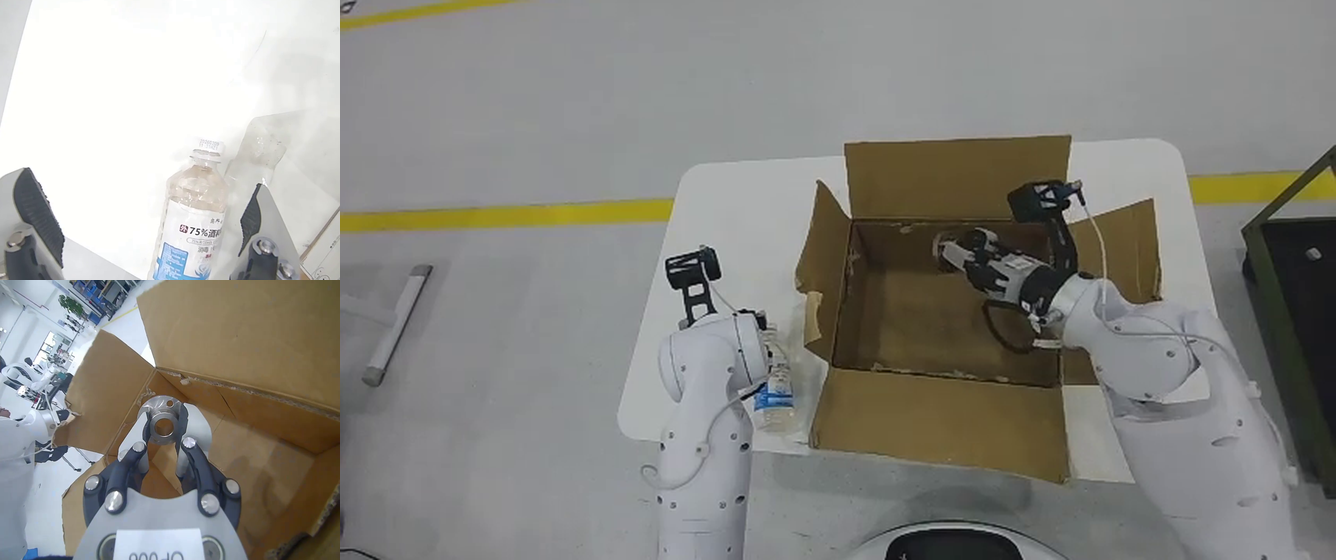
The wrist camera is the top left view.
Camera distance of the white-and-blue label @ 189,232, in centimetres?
19.4

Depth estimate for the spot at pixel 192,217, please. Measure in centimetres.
19.4

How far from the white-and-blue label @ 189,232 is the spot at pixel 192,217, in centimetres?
1.6

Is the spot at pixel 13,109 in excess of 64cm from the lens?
No.

